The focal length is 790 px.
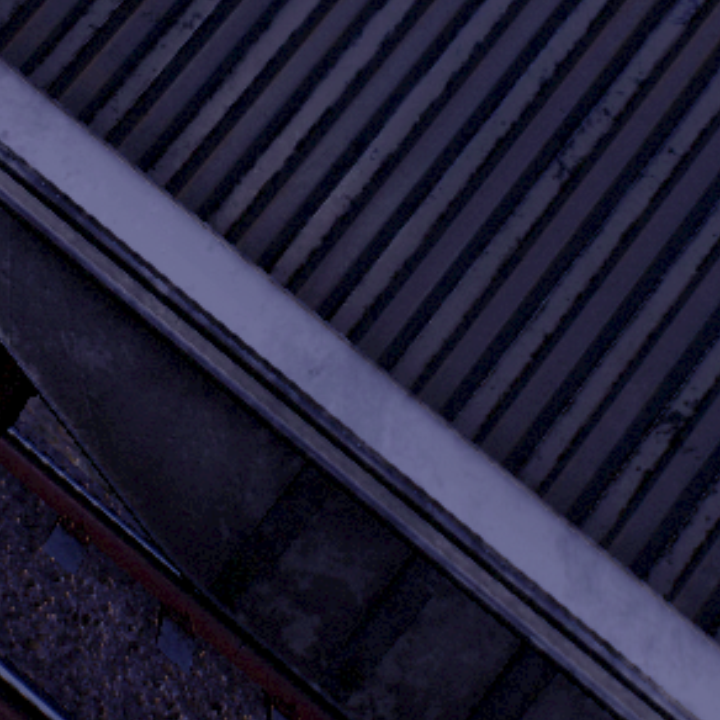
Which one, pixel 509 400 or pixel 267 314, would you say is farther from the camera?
pixel 509 400

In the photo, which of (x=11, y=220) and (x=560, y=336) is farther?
(x=560, y=336)

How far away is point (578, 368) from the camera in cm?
311

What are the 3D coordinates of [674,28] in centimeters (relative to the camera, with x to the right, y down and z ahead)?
(116, -126, 304)

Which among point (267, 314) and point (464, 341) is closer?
point (267, 314)

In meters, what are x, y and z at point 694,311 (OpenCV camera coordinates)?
(1.18, -0.22, 3.20)

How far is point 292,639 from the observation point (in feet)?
9.46

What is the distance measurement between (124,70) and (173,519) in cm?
158

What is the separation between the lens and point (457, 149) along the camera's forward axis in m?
2.92

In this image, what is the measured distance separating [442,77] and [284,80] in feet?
1.91

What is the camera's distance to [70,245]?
246 cm

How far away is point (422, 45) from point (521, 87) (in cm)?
39

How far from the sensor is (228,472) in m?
2.78

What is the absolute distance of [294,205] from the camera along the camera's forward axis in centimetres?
284

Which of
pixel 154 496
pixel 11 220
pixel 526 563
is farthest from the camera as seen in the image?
pixel 526 563

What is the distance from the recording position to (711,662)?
126 inches

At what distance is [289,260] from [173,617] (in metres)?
2.66

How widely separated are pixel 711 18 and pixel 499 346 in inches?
59.0

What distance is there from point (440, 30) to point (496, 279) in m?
0.95

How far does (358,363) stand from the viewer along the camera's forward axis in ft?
9.37

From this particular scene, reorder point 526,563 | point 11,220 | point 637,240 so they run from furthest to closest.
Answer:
1. point 637,240
2. point 526,563
3. point 11,220

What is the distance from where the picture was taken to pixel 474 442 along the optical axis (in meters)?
3.05

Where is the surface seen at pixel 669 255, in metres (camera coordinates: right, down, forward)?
(1.09, -0.42, 3.13)
